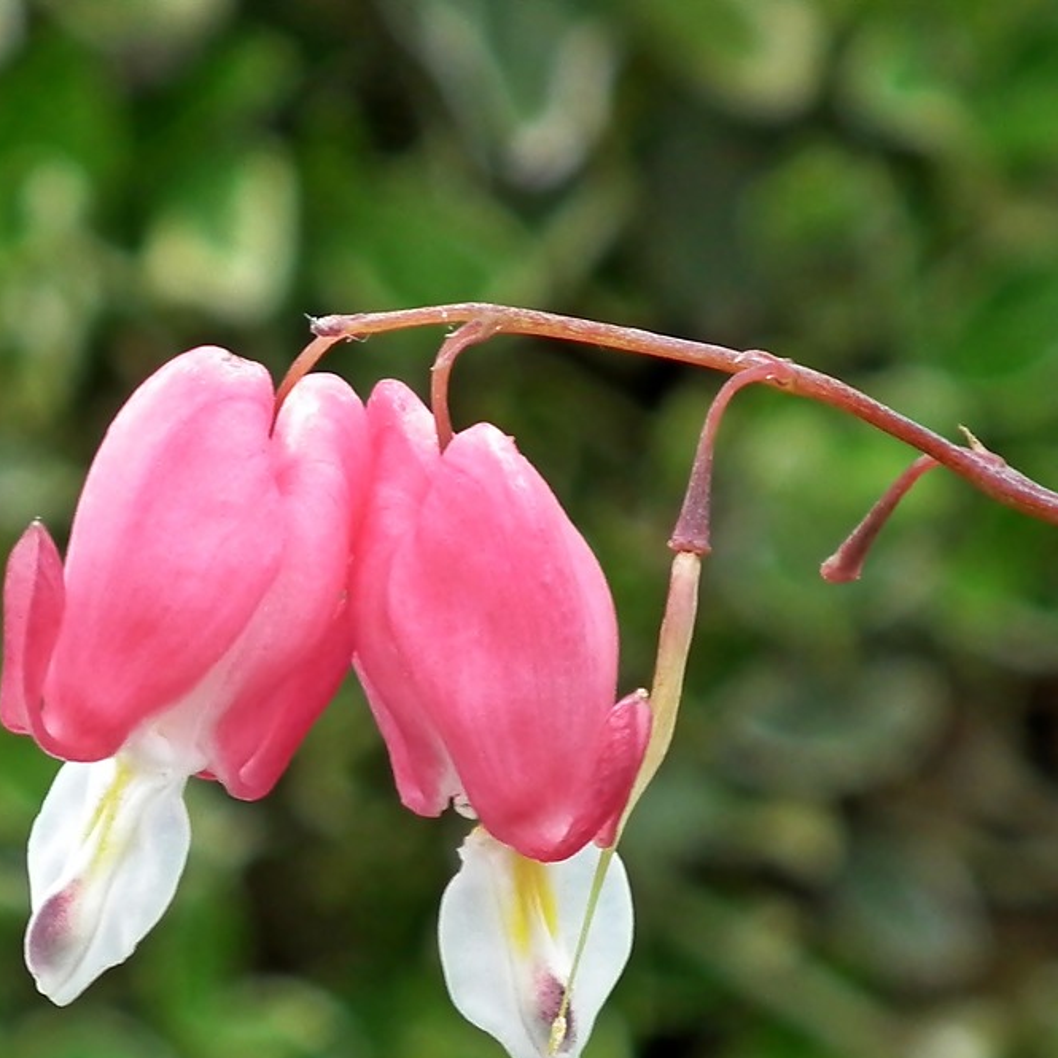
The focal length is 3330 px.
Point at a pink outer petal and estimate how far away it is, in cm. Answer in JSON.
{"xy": [373, 584], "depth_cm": 14.8}
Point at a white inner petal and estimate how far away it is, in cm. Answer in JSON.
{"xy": [533, 947], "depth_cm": 14.9}
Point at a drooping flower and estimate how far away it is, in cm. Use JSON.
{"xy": [498, 719], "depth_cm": 14.5}
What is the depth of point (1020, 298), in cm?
26.6
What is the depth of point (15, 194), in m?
0.25
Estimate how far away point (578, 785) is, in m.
0.14
